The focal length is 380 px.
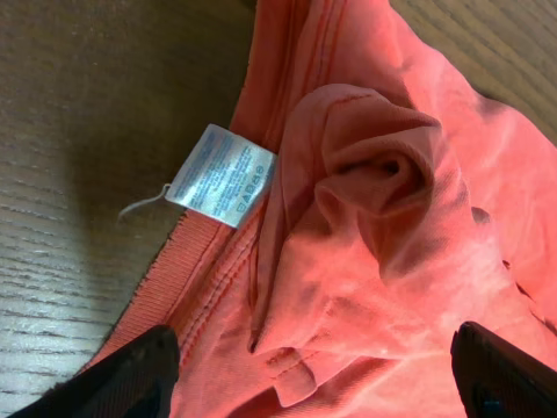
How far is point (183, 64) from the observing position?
0.144m

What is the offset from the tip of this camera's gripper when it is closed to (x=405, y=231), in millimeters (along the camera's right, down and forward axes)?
(37, -26, 38)

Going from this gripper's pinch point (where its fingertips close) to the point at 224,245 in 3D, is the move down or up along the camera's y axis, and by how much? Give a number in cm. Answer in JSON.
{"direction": "up", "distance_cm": 2.0}

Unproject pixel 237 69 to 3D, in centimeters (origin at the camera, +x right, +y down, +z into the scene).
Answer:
(-1.6, -5.5, 15.0)

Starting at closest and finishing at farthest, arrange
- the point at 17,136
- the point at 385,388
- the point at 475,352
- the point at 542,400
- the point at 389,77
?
the point at 542,400 → the point at 475,352 → the point at 17,136 → the point at 389,77 → the point at 385,388

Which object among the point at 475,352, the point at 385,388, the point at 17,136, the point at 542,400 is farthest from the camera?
the point at 385,388

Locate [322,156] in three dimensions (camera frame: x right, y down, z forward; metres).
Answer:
(0.017, -0.020, 0.143)

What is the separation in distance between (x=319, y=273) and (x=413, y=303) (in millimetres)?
40

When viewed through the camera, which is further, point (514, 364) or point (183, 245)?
point (183, 245)

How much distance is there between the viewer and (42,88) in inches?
5.16

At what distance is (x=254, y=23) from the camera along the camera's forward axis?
0.151m

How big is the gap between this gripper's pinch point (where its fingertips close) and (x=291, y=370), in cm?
7.0

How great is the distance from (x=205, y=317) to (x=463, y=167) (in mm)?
139

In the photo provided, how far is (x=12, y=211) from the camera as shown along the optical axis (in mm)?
132

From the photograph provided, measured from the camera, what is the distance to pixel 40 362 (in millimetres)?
138

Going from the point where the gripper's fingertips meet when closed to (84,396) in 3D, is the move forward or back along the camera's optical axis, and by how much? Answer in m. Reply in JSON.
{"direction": "back", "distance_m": 0.031}

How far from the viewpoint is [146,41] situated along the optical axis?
140mm

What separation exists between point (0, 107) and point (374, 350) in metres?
0.161

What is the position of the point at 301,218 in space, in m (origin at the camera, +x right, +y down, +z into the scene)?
(0.009, 0.004, 0.143)

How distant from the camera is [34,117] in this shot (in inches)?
5.16

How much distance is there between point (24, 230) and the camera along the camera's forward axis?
0.437 ft

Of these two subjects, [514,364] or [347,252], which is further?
[347,252]

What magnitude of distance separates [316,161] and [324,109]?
0.77 inches

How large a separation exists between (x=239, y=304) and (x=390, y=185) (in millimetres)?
73

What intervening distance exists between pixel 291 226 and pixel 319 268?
19 mm

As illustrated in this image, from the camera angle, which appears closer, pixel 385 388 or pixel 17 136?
pixel 17 136

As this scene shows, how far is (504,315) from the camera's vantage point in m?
0.200
